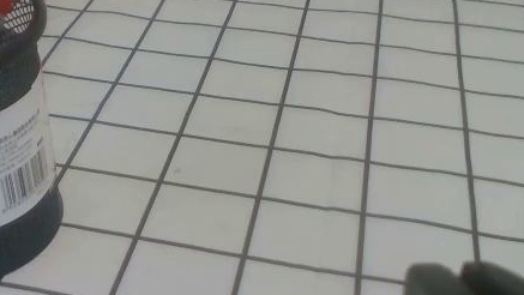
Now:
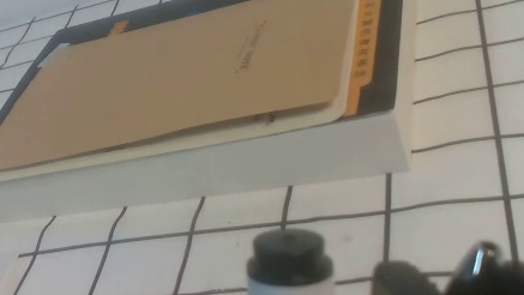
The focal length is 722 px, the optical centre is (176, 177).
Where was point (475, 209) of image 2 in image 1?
[131, 21]
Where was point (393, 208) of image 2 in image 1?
[87, 10]
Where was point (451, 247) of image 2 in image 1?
[107, 34]
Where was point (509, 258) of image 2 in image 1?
[133, 44]
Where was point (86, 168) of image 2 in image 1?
out of view
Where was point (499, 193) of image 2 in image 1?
[149, 17]
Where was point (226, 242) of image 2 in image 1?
out of view
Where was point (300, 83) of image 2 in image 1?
out of view
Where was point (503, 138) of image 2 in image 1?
out of view
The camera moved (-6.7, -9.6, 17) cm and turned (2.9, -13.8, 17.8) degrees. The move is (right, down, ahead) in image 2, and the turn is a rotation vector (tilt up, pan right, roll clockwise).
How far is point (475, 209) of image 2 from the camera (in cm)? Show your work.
Same point in image 1: (131, 21)
Lens distortion: small
Without the rotation = (131, 21) rotated by (-2.9, 13.8, -17.8) degrees = (263, 52)
Disparity in x = 263 − 475 = -212 px
Pixels from centre = 263 − 176 = 87 px
Depth = (focal length × move right − pixels from centre × move ahead) ÷ disparity = (722 × (-6.7) − 87 × 17) ÷ (-212) = (-4837.4 − 1479) ÷ (-212) = -6316.4 ÷ (-212) = 29.8 cm
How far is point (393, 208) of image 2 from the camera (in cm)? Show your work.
Same point in image 1: (87, 10)
Lens distortion: small
Without the rotation = (87, 10) rotated by (-2.9, 13.8, -17.8) degrees = (218, 57)
Disparity in x = 218 − 393 = -175 px
Pixels from centre = 218 − 176 = 42 px
Depth = (focal length × move right − pixels from centre × move ahead) ÷ disparity = (722 × (-6.7) − 42 × 17) ÷ (-175) = (-4837.4 − 714) ÷ (-175) = -5551.4 ÷ (-175) = 31.7 cm
